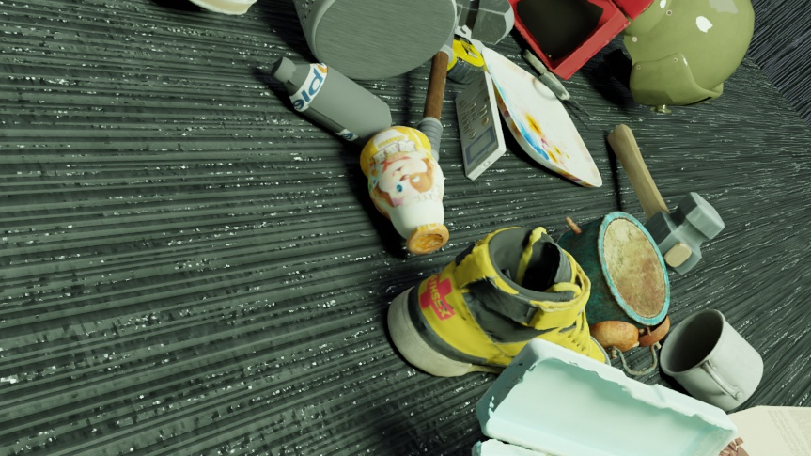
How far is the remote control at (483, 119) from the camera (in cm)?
91.5
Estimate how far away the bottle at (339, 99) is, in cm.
74.0
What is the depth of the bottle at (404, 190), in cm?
71.6
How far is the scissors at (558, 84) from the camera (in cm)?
121.0
